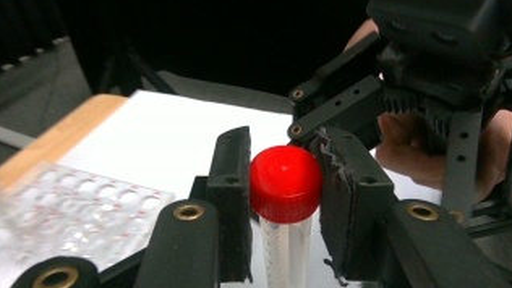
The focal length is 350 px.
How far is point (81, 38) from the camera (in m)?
1.41
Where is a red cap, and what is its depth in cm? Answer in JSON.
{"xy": [285, 169], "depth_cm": 9.3}
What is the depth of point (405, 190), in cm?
39.0
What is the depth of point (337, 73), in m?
0.18
